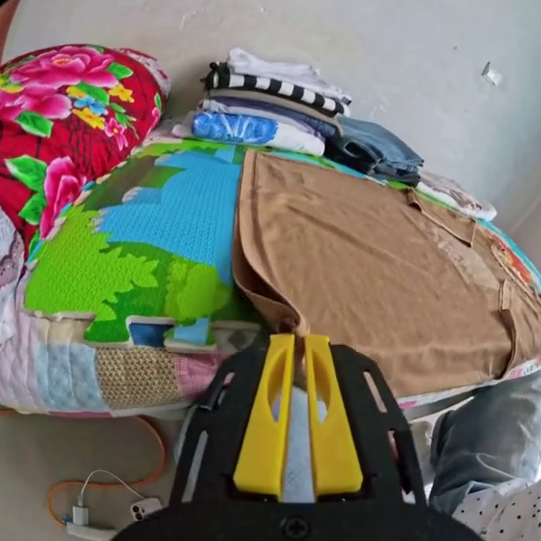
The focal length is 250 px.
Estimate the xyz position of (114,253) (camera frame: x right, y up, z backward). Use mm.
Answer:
(-200, 31, -292)

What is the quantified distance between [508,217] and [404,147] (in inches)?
60.30

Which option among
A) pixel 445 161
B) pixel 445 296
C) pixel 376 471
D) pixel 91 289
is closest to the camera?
pixel 376 471

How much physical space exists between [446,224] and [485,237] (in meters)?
0.24

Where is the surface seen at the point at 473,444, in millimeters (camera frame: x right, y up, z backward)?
(554, -443, -403)

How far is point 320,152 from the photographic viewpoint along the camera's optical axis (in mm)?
821

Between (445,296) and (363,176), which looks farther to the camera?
(363,176)

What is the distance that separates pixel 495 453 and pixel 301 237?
727 mm

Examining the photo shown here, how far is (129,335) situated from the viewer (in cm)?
22.5

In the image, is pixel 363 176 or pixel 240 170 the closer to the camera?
pixel 240 170

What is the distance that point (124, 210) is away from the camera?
361mm

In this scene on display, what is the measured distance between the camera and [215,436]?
0.06 metres

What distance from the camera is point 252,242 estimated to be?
0.36 m

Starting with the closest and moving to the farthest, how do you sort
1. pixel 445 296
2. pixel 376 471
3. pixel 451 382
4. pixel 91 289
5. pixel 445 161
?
1. pixel 376 471
2. pixel 91 289
3. pixel 451 382
4. pixel 445 296
5. pixel 445 161

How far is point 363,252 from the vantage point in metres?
0.41

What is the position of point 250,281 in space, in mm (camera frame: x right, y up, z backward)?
(-24, -12, -294)

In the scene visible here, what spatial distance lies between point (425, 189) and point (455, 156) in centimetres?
65.4

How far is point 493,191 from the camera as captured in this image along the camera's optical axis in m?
1.34

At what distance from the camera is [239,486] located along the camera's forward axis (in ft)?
0.16

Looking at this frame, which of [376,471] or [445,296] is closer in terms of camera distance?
[376,471]

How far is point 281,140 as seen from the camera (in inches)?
30.62

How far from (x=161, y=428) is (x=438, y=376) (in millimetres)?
880

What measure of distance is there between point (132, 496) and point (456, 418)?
114.2cm
